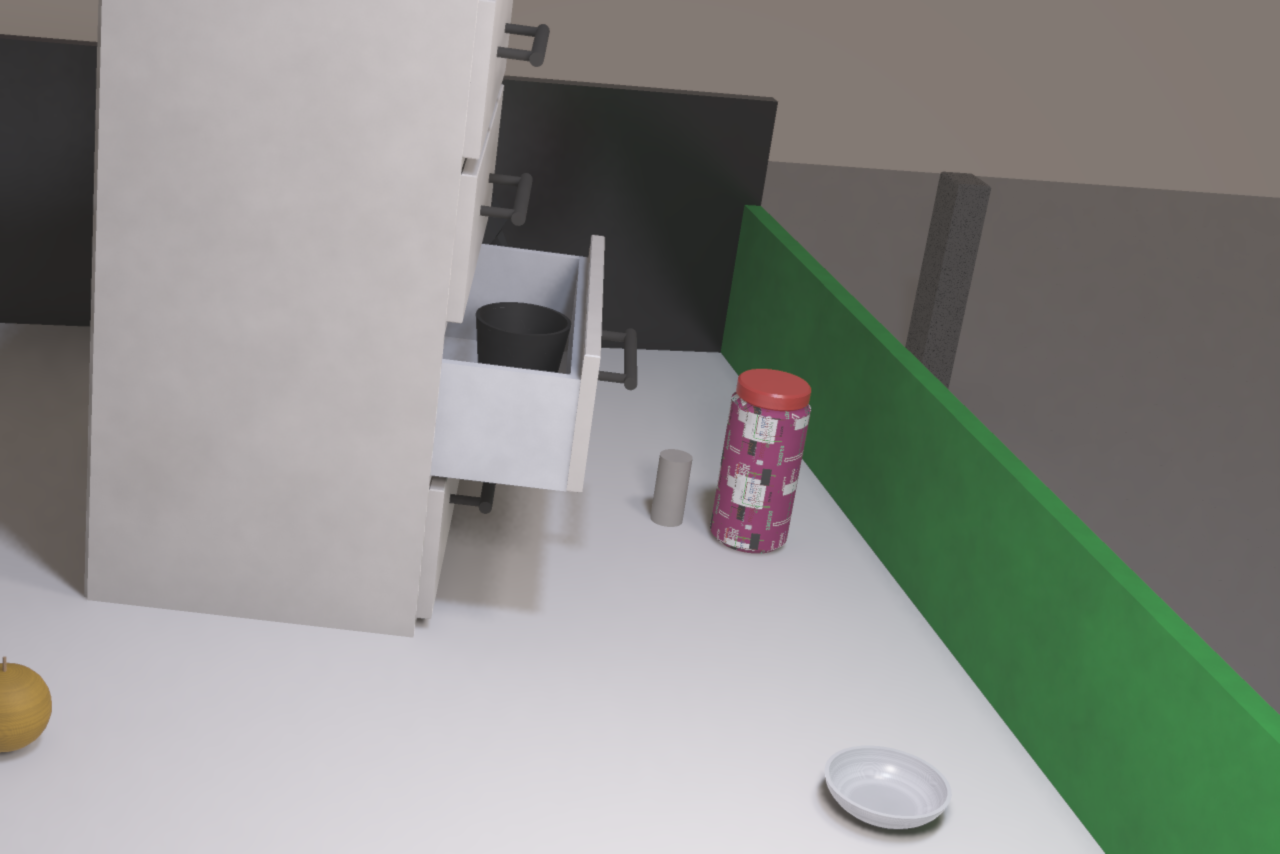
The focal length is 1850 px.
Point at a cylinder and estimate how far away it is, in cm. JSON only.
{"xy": [671, 487], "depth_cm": 166.3}
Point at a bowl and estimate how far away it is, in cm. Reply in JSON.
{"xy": [887, 786], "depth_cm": 131.8}
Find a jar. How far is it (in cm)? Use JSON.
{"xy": [761, 461], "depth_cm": 161.1}
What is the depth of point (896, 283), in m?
5.141
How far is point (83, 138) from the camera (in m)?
1.861
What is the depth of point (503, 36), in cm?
145.7
